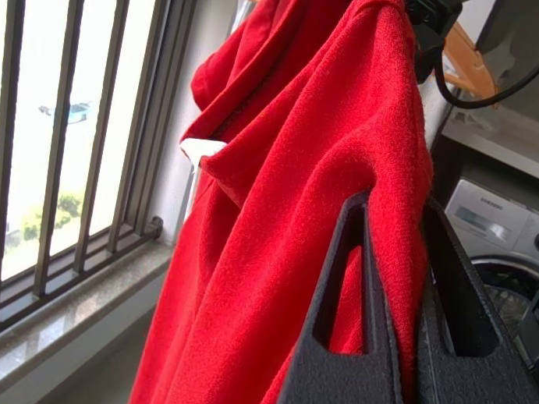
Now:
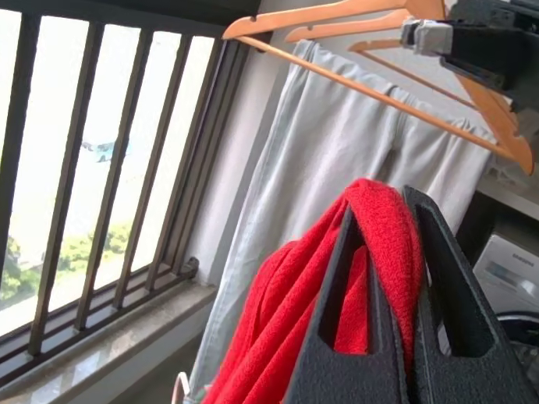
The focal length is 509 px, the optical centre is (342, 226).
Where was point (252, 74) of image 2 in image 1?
[205, 17]
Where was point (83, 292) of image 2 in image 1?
[39, 257]
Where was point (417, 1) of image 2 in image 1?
out of view
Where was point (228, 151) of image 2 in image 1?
[184, 103]
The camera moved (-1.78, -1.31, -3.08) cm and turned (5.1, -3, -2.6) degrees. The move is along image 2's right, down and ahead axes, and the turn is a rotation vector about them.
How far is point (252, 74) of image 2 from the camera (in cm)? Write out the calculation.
Same point in image 1: (205, 17)
Lens distortion: small
Without the rotation = (205, 17) rotated by (-5.1, 3, 2.6) degrees = (245, 65)
Parallax in y = 65 − 74 = -9 px, too small to triangulate
Depth ≈ 144.3 cm
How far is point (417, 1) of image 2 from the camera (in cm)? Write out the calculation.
Same point in image 1: out of view, so can't triangulate
Depth ≈ 57.9 cm
